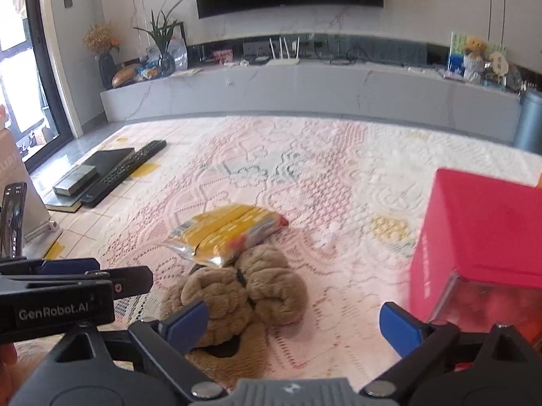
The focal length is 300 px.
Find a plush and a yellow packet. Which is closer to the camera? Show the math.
Plush: pixel (250, 296), depth ~ 23.2 cm
Yellow packet: pixel (216, 236), depth ~ 27.4 cm
Comparison: 23.2 < 27.4
Answer: plush
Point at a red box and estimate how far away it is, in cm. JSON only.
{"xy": [497, 254], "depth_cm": 14.6}
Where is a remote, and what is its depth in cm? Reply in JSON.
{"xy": [107, 182], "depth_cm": 44.6}
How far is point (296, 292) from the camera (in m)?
0.227
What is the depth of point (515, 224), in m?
0.161
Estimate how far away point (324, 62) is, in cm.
155.3
